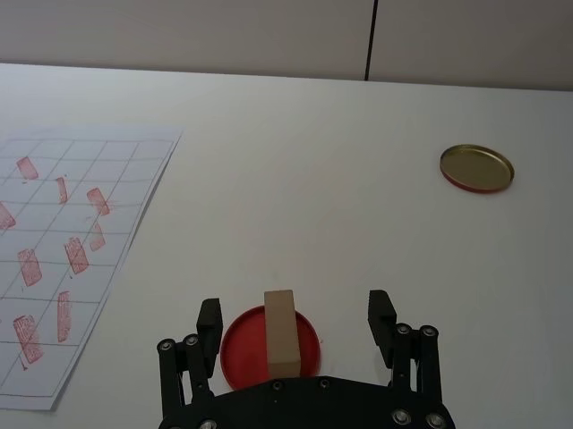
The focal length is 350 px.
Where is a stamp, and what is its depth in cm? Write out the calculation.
Pixel: (279, 333)
Edge pixels: (266, 335), (297, 333)
Span in the image = sqrt((297 - 266)^2 + (335 - 333)^2) = 31 px
Real span: about 1.8 cm
Distance = focal length * real span / span in the image = 350 * 1.8 / 31 = 20.3 cm
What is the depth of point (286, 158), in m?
0.357
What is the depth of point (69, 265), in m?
0.289
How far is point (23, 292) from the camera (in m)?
0.274
